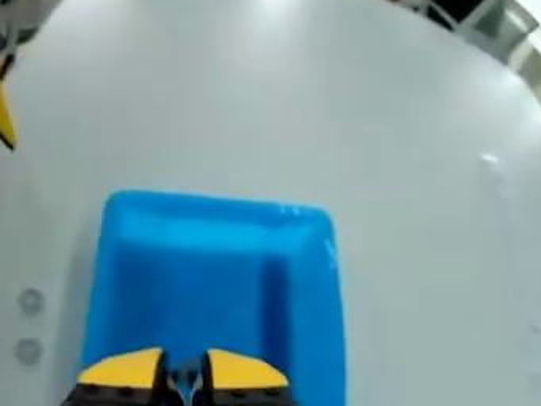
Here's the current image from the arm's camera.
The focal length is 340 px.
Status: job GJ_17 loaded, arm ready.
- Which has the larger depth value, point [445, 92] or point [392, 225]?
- point [445, 92]
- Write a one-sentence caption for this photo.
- A gripper with yellow-topped fingers is over a blue tray on a pale grey table.
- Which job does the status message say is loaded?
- GJ_17
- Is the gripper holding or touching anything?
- The gripper doesn't appear to be holding anything, and it isn't clear whether it is touching anything.
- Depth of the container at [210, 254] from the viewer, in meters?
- 0.207 m
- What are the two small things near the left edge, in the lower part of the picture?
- Small grey rings, like washers or nuts
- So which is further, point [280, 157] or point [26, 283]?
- point [280, 157]
